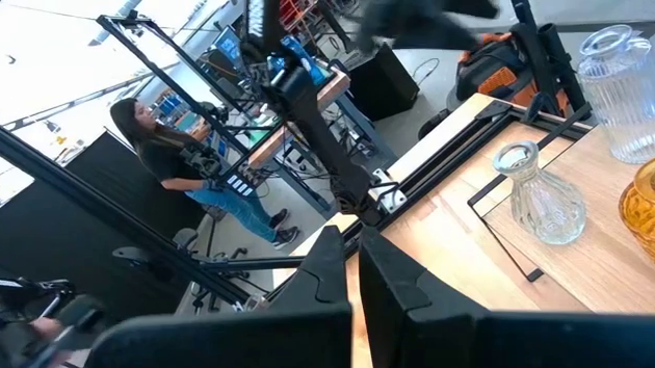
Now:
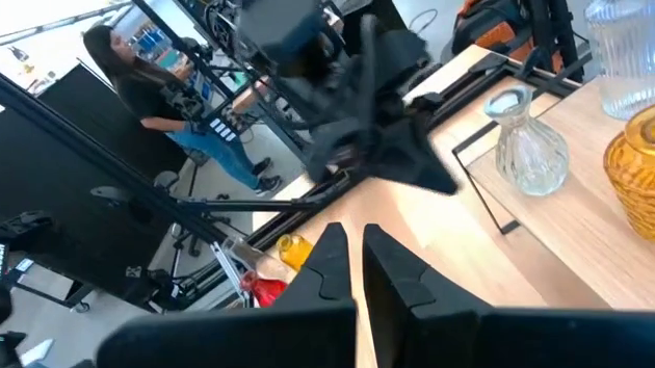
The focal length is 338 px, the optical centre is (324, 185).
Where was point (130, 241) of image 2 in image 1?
[150, 301]
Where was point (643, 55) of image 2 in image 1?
[641, 105]
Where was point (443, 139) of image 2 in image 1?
[458, 188]
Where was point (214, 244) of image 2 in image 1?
[236, 304]
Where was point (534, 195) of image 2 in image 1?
[556, 244]
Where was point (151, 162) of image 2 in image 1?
[170, 220]
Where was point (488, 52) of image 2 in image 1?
[492, 99]
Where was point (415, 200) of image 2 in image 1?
[435, 249]
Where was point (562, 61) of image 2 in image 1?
[568, 98]
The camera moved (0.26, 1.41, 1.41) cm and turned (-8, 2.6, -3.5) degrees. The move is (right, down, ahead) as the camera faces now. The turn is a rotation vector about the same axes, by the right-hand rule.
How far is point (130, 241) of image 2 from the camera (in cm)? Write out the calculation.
Match in image 1: (150, 301)
Lens distortion: small
Without the rotation = (150, 301) rotated by (8, -2.6, 3.5) degrees = (131, 242)
Parallax in x = 131 - 130 = 1 px, too small to triangulate
Depth by eye ≈ 265.8 cm
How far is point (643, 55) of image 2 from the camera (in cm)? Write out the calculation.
Match in image 1: (641, 105)
Lens distortion: small
Without the rotation = (641, 105) rotated by (8, -2.6, 3.5) degrees = (630, 77)
Parallax in y = 77 - 55 = 22 px
Pixels from centre = 77 - 185 = -108 px
Depth = (focal length × move down - pixels from centre × move ahead) / parallax = (338 × 1.41 - (-108) × 1.41) / 22 = (476.58 - (-152.28)) / 22 = 628.86 / 22 = 28.6 cm
